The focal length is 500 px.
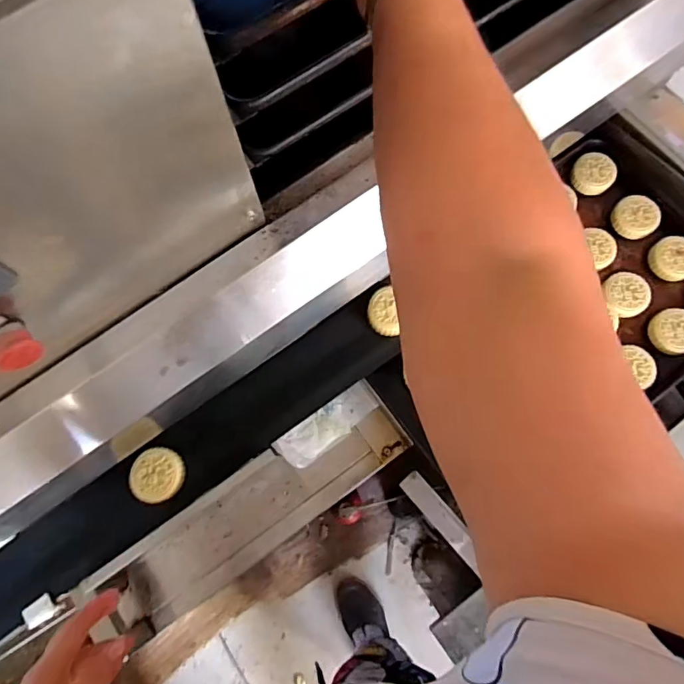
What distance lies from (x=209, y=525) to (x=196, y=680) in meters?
0.77

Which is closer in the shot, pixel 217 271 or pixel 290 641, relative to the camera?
pixel 217 271

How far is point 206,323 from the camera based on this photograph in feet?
1.81

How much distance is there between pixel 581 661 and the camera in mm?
181

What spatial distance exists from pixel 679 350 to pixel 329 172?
2.021 ft

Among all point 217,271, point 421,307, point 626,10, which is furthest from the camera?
point 626,10

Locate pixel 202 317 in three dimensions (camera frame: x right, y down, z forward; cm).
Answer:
(-15.6, -2.7, 55.0)

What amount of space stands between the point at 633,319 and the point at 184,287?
703mm

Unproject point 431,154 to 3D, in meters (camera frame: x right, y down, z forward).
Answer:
(0.051, -0.108, 0.286)

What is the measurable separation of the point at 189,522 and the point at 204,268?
17.26 inches

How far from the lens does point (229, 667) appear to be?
128.2 cm

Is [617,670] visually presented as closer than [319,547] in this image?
Yes

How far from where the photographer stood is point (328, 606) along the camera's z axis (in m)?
1.30

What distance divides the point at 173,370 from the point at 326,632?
3.367 ft

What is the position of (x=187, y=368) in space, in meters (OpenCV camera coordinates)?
(-0.175, 0.029, 0.558)

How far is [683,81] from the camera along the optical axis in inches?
66.62

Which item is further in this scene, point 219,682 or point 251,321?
point 219,682

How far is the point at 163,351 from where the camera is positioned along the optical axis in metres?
0.54

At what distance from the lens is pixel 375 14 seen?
1.109 feet

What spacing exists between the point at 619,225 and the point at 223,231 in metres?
0.69

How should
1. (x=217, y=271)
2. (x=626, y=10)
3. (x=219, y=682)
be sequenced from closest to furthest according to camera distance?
(x=217, y=271) < (x=626, y=10) < (x=219, y=682)

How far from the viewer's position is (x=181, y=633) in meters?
1.29

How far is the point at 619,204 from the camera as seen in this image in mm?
874
